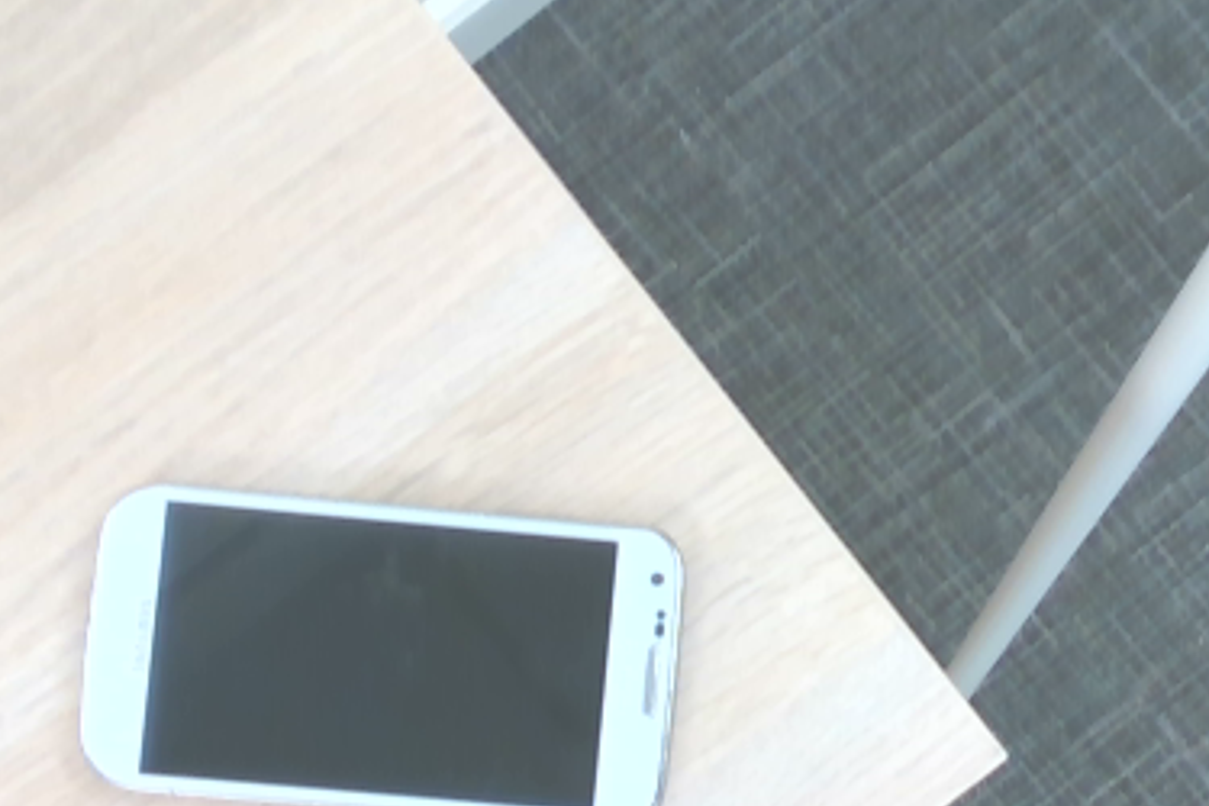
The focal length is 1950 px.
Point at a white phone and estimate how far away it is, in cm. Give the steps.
Position in the image: (382, 652)
Edge pixels: (89, 632), (673, 686)
Size in pixels = √((673 − 89)² + (686 − 632)²) = 586 px
True size ≈ 13.1 cm
Depth = focal length × true size / size in pixels = 1950 × 13.1 / 586 = 43.6 cm
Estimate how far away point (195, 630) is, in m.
0.436
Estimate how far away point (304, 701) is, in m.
0.436
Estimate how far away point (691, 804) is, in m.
0.443
